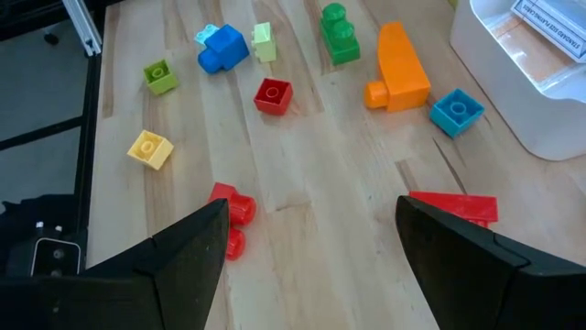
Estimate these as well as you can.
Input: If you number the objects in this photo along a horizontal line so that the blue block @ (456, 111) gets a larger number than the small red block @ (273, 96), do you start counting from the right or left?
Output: left
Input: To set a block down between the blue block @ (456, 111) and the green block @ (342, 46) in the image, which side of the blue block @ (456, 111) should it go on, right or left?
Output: left
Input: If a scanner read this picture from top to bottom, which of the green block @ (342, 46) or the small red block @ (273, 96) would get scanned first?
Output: the green block
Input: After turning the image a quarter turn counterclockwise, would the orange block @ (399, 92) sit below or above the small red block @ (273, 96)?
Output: above
